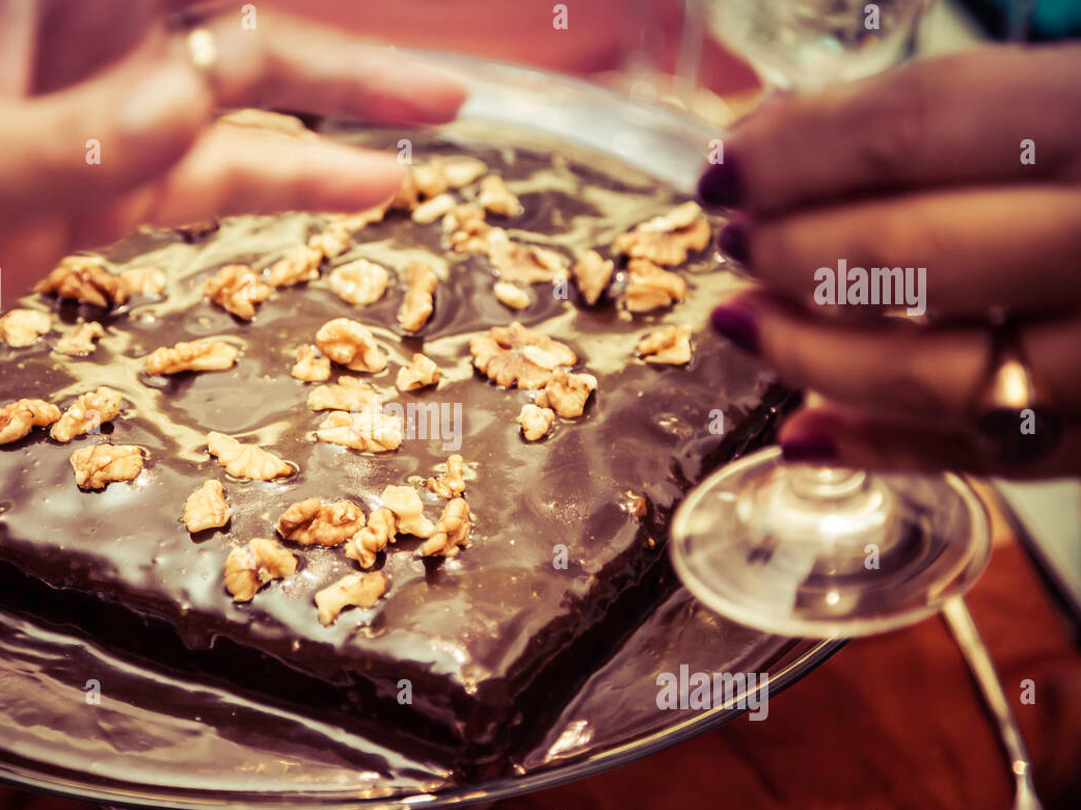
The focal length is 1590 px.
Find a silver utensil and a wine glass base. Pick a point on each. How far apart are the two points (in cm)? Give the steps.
Silver utensil: pixel (1027, 807), depth ~ 40.8 cm
Wine glass base: pixel (826, 546), depth ~ 35.2 cm
Difference across the image ~ 9.6 cm
Depth difference = 40.8 - 35.2 = 5.6 cm
Total distance = sqrt(difference across the image**2 + depth difference**2) = sqrt(9.6**2 + 5.6**2) = 11.1 cm
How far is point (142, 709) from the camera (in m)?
0.37
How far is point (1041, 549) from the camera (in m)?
0.49
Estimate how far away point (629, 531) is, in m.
0.39
